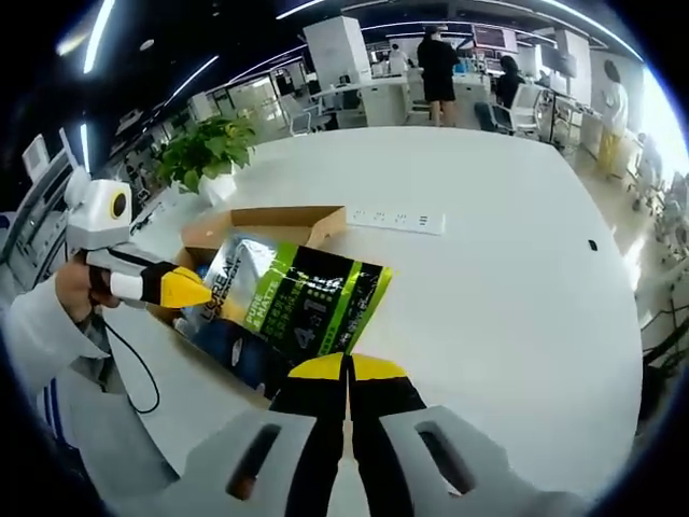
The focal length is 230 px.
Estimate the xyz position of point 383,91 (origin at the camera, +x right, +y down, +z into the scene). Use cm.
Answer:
(47.7, -207.5, 230.4)

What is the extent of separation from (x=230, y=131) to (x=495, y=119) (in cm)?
249.2

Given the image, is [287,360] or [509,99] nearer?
[287,360]

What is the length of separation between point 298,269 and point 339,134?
87.2 cm

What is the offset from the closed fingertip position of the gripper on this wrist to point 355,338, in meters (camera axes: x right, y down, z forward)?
(-0.005, -0.003, 0.008)

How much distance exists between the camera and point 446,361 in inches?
8.92

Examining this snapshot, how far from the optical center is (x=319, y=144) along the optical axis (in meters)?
0.820

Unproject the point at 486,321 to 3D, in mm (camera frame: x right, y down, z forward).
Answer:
(180, 86, 243)

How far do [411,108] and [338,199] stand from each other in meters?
2.693

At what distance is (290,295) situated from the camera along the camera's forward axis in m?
0.157

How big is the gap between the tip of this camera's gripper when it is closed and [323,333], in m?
0.030

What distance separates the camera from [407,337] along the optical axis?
260mm

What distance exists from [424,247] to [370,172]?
29.4cm

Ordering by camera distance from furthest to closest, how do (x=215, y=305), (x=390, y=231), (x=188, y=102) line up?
(x=188, y=102) → (x=390, y=231) → (x=215, y=305)

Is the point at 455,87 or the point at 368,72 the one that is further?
the point at 368,72

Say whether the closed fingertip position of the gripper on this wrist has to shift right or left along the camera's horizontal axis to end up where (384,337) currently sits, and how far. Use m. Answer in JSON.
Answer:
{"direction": "right", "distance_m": 0.037}

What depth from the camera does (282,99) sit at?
8.835ft

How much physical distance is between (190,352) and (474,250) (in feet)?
1.695

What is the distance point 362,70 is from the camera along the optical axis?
2.783 metres

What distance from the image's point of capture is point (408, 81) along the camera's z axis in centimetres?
213.7

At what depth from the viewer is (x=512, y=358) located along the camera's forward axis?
0.653 ft

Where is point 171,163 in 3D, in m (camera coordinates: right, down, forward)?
(-0.515, -0.271, 0.483)

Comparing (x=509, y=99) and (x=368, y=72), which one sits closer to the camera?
(x=509, y=99)

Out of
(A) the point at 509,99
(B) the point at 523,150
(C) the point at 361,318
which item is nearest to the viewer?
(C) the point at 361,318

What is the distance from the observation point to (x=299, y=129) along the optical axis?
8.652 feet

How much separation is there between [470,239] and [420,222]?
0.098 meters

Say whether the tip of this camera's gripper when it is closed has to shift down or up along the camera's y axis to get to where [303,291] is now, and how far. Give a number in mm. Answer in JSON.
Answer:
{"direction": "up", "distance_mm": 30}
